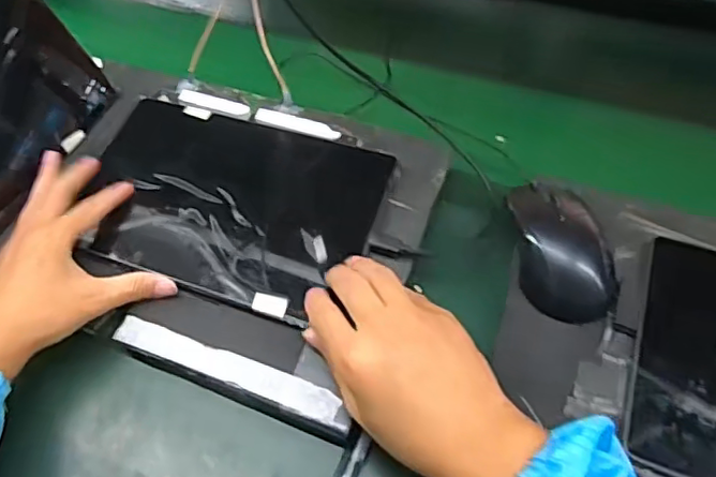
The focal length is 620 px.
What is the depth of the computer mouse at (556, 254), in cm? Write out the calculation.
Edges: (562, 188), (562, 323)
Real size ≈ 10.0 cm
Size in the image = 323 − 188 = 135 px
Depth = focal length × real size ÷ size in the image = 620 × 10.0 ÷ 135 = 45.9 cm
